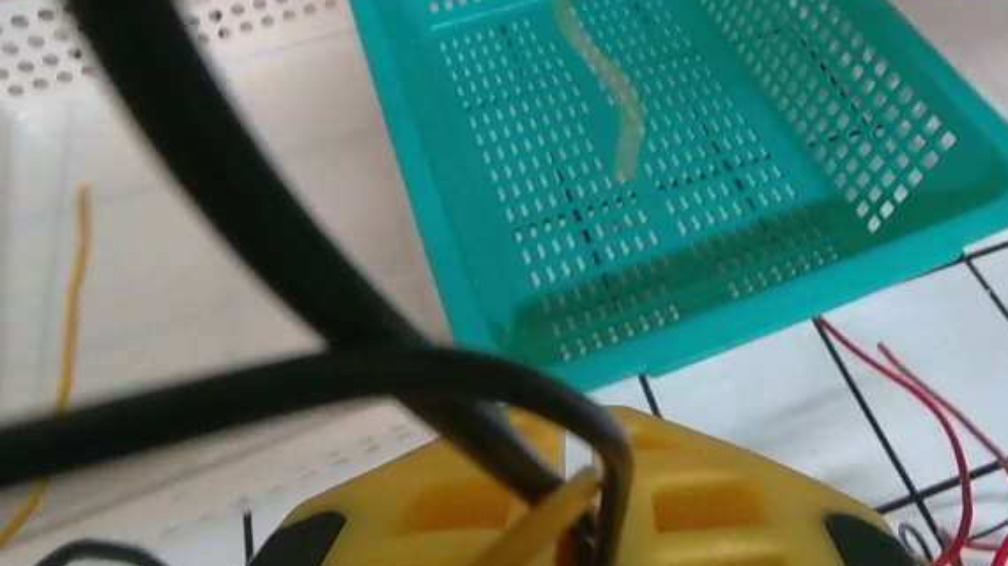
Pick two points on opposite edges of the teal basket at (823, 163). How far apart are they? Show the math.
Actual size ~ 26.0 cm
Edge pixels: (401, 163), (894, 9)
Size in the image = sqrt((894 - 401)**2 + (163 - 9)**2) = 516 px
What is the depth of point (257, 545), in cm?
31.6
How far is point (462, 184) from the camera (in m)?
0.385
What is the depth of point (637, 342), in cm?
26.0
